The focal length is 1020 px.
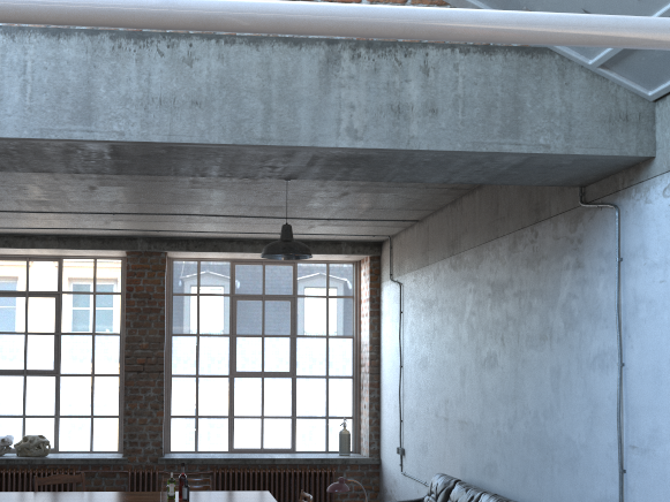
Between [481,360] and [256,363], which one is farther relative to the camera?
[256,363]

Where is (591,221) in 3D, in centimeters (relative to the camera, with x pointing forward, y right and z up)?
(746, 182, 21)

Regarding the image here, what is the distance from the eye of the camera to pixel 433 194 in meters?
10.7

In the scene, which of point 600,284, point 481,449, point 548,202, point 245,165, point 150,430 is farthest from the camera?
point 150,430

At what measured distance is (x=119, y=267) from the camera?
48.9ft

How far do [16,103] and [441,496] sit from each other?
575 centimetres

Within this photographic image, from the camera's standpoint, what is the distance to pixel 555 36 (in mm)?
3054

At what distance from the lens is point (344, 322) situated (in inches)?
604

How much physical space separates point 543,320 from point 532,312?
27 cm

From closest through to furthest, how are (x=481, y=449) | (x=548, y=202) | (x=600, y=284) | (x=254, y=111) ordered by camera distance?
(x=254, y=111)
(x=600, y=284)
(x=548, y=202)
(x=481, y=449)

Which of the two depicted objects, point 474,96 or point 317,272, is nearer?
point 474,96

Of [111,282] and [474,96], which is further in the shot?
[111,282]

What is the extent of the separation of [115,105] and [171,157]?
582mm

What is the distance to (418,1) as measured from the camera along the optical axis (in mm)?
6493

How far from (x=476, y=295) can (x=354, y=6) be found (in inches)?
289

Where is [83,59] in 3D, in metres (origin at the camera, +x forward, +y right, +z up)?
(6.01, -1.48, 1.13)

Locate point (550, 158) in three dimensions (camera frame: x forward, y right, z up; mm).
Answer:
(6553, 1348, 579)

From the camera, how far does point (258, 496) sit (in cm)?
937

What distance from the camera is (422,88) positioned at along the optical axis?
20.7 feet

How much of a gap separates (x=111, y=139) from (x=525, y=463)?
4.63 meters

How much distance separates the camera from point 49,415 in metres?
14.5

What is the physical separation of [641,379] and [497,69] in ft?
7.08

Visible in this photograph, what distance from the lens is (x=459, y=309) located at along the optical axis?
10679mm
